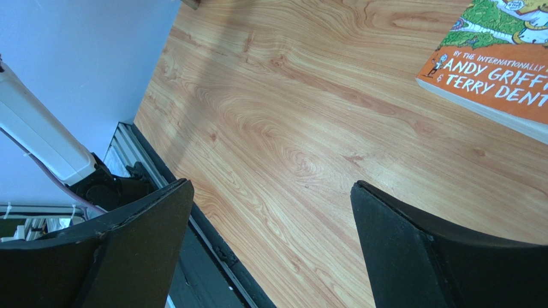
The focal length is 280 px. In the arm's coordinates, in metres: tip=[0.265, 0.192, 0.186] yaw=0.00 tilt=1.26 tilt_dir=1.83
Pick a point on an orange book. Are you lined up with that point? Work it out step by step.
Orange book: at (484, 71)
Spot straight below the gripper: (379, 207)
Offset right in the picture ≈ 0.106 m
Offset up in the picture ≈ 0.097 m
Picture right, in the arm's axes = (cos(yaw), sin(yaw)) = (cos(0.00), sin(0.00)) = (1.000, 0.000)
Picture up, in the arm's axes = (-sin(yaw), cos(yaw)) = (0.000, 1.000)
Move = offset right × picture right + offset up × picture up = 0.106 × (1.000, 0.000) + 0.097 × (0.000, 1.000) = (0.106, 0.097) m
Goal = tip + move = (0.265, 0.192) + (0.106, 0.097) = (0.371, 0.289) m
Distance to move = √(0.106² + 0.097²) = 0.144 m
Lined up (within 0.02 m)? 0.144 ≥ 0.02, so no
